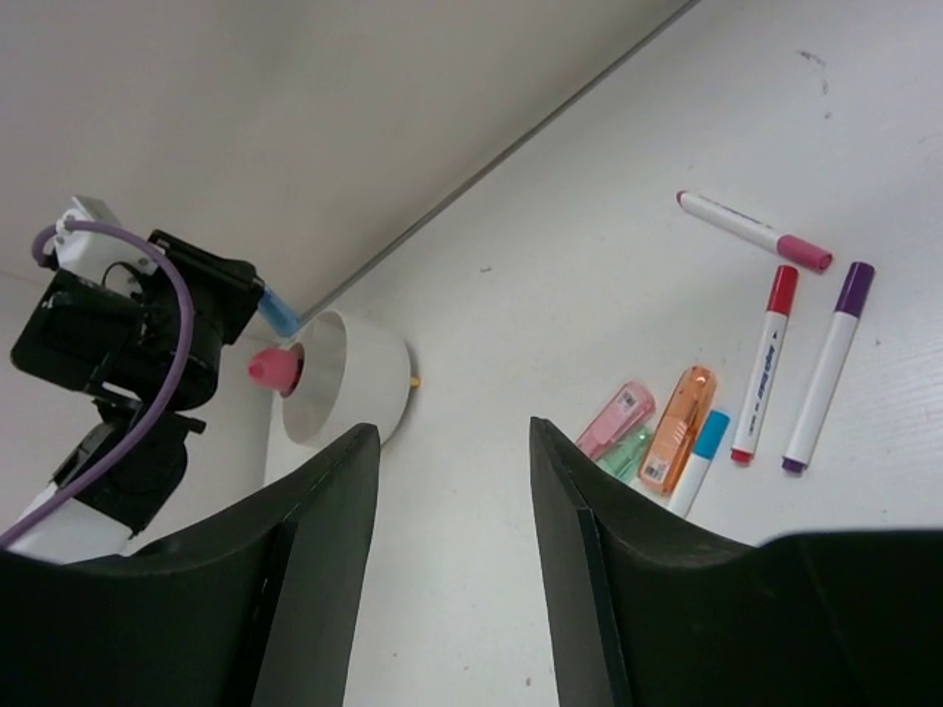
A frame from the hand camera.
Question: Tell me the sideways offset of the pink highlighter at pixel 616,417 relative to the end effector.
(A) 10.7 cm to the left
(B) 10.7 cm to the right
Answer: (B)

Question: Which way should the end effector shift to line up with the pink-capped pen at pixel 755,231, left or right?
(A) left
(B) right
Answer: (B)

Question: Relative to my fingertips, how far to the side is the white round container at pixel 354,386?
(A) 11.2 cm to the right
(B) 11.2 cm to the left
Answer: (B)

Question: hmm, the red-capped pen at pixel 766,361... left of my hand or right?
(A) left
(B) right
Answer: (B)

